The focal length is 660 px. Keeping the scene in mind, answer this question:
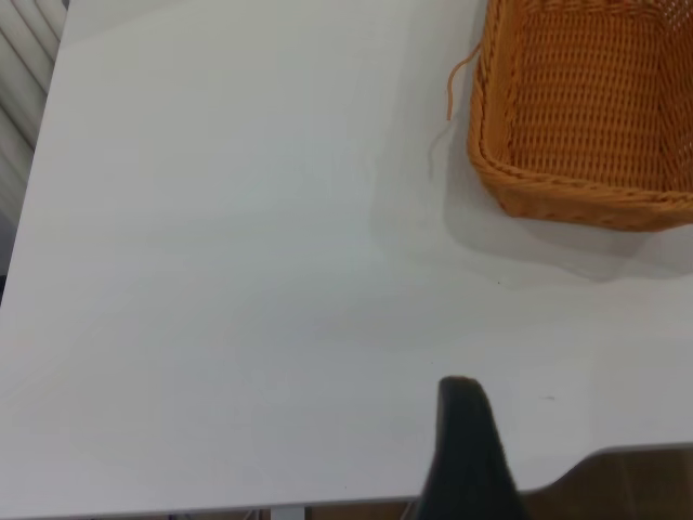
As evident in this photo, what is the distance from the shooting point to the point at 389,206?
559 mm

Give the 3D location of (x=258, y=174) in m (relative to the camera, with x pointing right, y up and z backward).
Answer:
(-0.084, 0.082, -0.581)

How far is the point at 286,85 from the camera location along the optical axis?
2.056 ft

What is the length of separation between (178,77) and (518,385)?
0.42 m

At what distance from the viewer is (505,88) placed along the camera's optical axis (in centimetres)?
57.3

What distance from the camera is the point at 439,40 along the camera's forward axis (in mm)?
641

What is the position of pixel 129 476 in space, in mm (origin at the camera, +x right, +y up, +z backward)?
(-157, -146, -468)

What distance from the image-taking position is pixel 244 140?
1.968ft

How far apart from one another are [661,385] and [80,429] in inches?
16.39

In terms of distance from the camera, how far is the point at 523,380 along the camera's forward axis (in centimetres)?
48.1

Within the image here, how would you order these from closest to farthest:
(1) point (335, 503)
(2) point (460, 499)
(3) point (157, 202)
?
(2) point (460, 499)
(1) point (335, 503)
(3) point (157, 202)

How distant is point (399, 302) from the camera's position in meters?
0.52

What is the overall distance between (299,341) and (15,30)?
1.405 ft

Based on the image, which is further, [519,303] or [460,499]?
[519,303]

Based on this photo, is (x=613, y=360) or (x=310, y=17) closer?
(x=613, y=360)

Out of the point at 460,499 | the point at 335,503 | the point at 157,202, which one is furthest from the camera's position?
the point at 157,202

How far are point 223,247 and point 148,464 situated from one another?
17.8 centimetres

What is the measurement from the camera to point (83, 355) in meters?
0.51

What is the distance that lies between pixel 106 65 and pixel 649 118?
1.653 ft

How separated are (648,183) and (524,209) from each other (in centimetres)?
11.4

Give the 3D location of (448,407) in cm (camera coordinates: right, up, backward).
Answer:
(1.6, -2.4, -11.4)

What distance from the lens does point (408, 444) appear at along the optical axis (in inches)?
18.26

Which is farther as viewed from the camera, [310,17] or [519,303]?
[310,17]
